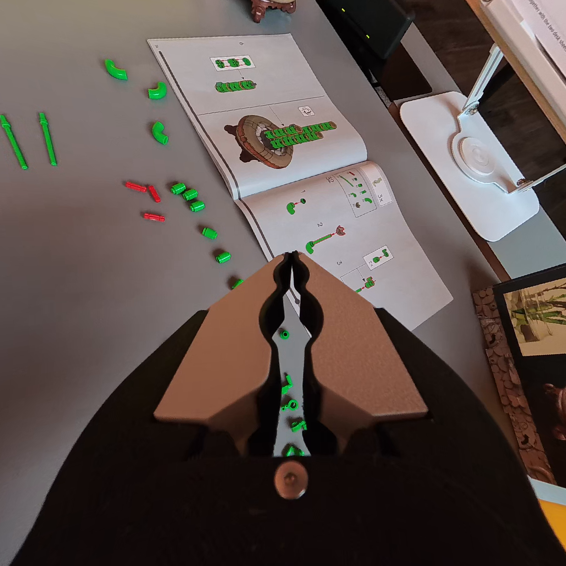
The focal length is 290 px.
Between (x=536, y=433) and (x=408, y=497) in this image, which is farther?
(x=536, y=433)

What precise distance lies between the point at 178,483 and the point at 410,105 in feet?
1.59

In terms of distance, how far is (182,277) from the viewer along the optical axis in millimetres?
239

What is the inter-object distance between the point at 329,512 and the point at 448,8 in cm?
311.2

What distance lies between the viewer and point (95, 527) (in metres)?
0.05

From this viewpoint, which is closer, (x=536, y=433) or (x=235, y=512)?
(x=235, y=512)

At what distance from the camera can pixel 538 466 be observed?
26.4 centimetres

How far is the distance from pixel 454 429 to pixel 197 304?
20.6 cm

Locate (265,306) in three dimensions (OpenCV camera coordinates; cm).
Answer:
(-0.6, 0.8, 9.8)

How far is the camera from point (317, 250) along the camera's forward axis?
282 mm

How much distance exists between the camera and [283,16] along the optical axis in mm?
370

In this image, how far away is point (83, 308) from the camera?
0.21 m

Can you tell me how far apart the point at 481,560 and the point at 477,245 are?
396 mm

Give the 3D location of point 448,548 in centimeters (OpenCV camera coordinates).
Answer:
(2.5, 3.9, 4.2)

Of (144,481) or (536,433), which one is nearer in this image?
(144,481)

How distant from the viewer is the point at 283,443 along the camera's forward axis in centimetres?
22.4

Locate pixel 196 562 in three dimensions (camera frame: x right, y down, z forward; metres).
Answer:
(-0.012, 0.040, 0.042)

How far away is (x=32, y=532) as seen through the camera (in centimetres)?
5.0

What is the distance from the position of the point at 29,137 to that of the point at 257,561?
0.32 metres

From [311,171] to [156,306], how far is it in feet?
0.67

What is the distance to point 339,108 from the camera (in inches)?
13.81
